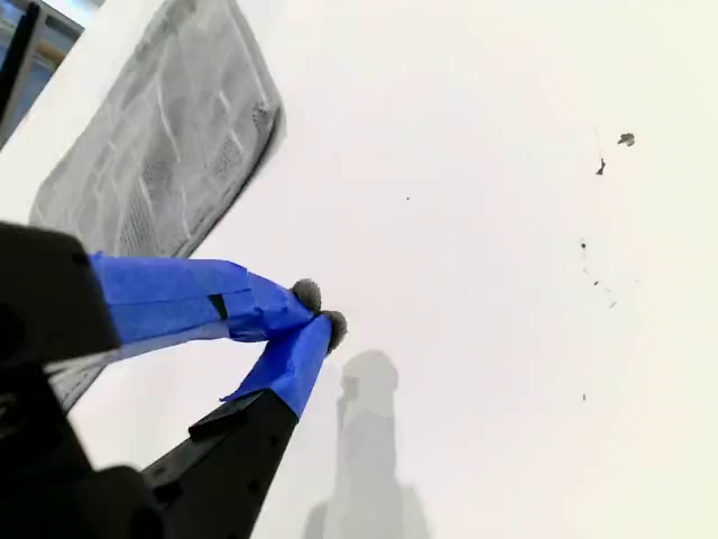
Q: please estimate depth for pixel <471, 110>
Give it in inches. Leave out the unit.
A: 6.4
Q: how far away is pixel <682, 175> from the camera in this shot
Give it in inches. Leave out the unit.
A: 4.4
Q: Distance from pixel <481, 188> to pixel <486, 519>? Give it in inches. Leave out the unit.
A: 3.5
